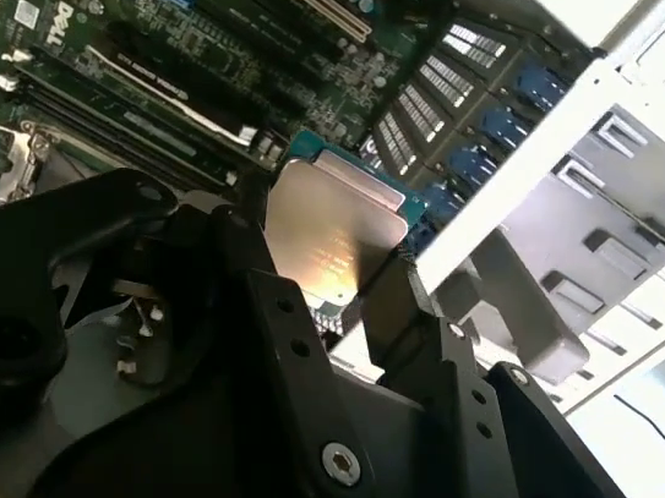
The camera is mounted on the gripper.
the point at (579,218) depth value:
15.4 inches
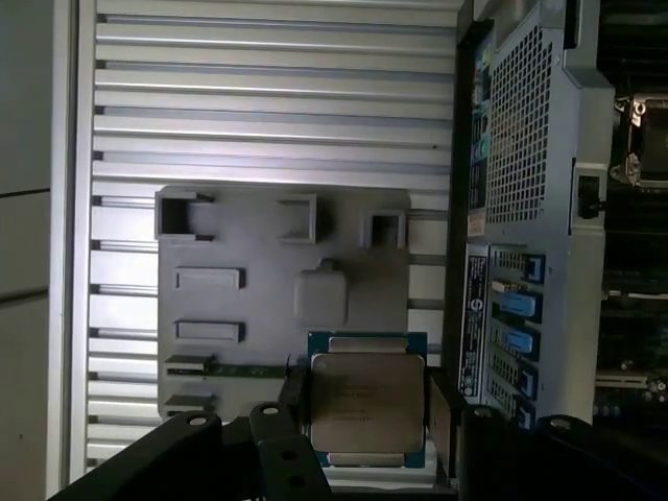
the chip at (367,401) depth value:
6.1 inches
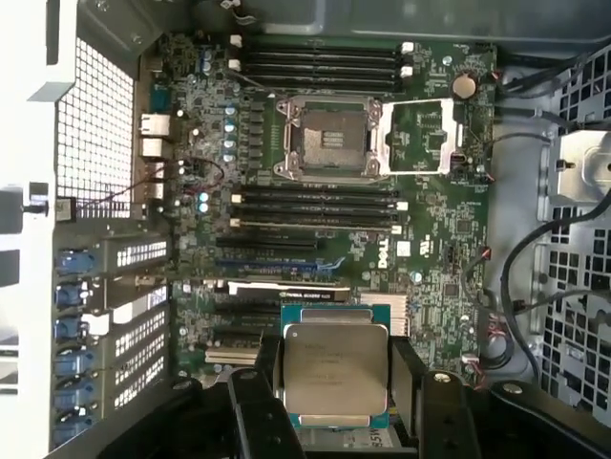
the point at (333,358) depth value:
6.1 inches
